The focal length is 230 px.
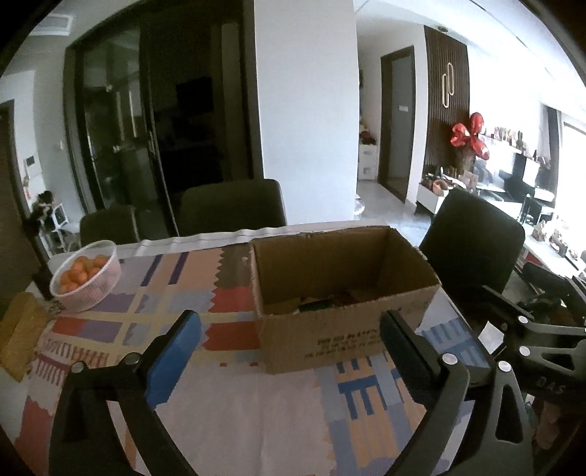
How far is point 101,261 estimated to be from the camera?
45.7 centimetres

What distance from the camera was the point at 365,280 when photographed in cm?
40.9

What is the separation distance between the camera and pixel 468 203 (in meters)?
0.600

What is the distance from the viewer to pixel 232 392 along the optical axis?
0.274 metres

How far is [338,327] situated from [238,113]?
1418 millimetres

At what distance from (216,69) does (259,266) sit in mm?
1519

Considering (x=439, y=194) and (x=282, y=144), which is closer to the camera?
(x=282, y=144)

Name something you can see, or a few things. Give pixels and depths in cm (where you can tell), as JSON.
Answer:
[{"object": "open cardboard box", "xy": [330, 264], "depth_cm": 37.3}, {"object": "dark green packet", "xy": [315, 304]}, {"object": "yellow block", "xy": [22, 333]}]

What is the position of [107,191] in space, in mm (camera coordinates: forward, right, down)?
(1366, -1511, -474)

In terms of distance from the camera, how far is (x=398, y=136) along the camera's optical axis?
2.813m

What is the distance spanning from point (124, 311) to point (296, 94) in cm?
130.1

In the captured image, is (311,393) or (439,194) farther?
(439,194)

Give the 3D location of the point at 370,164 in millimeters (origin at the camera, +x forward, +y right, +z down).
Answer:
(3323, 1310, -1361)

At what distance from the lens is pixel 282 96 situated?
1075 millimetres

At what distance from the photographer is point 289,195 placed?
1430mm

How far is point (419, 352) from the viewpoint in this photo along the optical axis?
7.0 cm

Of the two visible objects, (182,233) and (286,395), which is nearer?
(286,395)

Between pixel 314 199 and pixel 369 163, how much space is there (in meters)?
2.412
